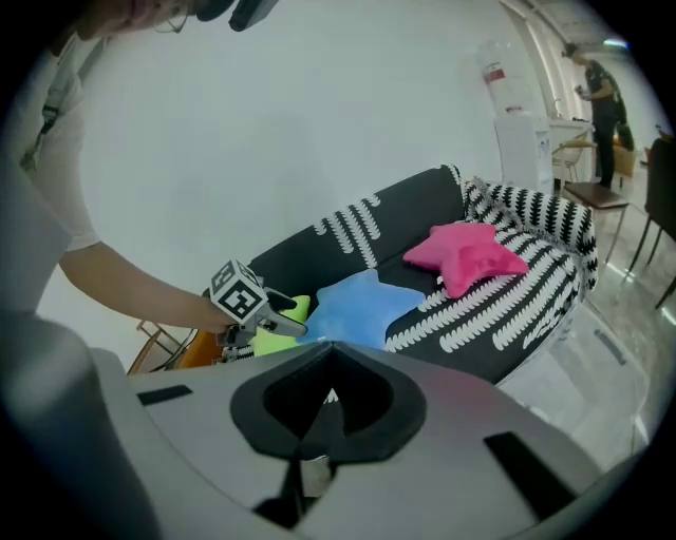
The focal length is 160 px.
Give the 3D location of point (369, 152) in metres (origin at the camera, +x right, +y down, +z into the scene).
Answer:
(0.141, -0.500, 0.606)

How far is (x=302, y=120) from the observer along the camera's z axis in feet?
1.670

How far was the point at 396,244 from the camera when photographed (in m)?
0.695

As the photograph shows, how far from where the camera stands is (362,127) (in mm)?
551

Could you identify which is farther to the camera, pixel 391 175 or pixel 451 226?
pixel 391 175

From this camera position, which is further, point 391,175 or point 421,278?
point 391,175

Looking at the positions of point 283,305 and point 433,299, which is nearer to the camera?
point 283,305

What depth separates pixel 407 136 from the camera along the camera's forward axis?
58.5 cm

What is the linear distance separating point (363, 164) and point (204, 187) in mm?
720

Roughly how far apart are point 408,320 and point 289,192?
2.165ft

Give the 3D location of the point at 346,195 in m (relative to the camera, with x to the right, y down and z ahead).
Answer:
(0.046, -0.319, 0.682)

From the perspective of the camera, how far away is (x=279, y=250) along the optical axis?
713 millimetres

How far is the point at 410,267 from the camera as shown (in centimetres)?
59.3

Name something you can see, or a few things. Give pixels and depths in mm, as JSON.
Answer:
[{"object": "pink star-shaped plush pillow", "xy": [464, 253], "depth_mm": 361}]

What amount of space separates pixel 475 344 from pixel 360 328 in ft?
0.970

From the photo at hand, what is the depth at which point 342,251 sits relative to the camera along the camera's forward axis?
0.696 metres

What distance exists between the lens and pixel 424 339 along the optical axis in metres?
0.365

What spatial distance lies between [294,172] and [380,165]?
1.256 ft
